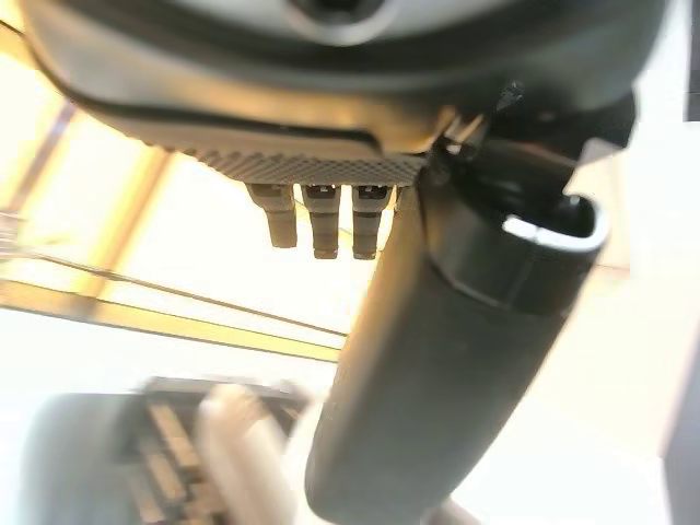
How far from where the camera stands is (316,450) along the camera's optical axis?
0.094 m

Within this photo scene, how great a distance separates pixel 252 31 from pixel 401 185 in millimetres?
43

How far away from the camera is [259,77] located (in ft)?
0.140

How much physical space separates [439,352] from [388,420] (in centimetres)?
2.2

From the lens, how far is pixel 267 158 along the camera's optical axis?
2.52 inches

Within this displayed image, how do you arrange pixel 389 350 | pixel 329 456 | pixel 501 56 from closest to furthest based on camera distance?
pixel 501 56 → pixel 389 350 → pixel 329 456

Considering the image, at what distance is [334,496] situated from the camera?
3.48 inches

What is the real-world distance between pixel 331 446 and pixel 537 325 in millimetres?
59

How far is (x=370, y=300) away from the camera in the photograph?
67mm

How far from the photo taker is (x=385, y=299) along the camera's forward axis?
0.202ft

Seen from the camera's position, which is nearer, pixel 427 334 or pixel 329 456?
pixel 427 334

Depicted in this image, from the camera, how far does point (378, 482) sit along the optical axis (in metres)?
0.081

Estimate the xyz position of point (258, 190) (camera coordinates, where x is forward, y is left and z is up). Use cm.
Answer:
(11.0, 3.5, 2.8)

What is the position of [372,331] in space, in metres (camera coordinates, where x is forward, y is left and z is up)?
(0.066, -0.001, -0.011)

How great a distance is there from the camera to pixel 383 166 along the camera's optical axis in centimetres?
6.3

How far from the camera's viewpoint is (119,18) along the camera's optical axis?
3.8cm

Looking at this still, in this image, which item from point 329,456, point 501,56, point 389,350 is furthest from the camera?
point 329,456

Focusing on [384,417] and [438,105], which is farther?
[384,417]

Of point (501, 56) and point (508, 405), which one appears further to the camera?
point (508, 405)

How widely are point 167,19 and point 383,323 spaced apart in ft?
0.171

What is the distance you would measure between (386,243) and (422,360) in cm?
2.3

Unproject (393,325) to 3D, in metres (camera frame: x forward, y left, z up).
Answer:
(0.061, -0.005, -0.009)
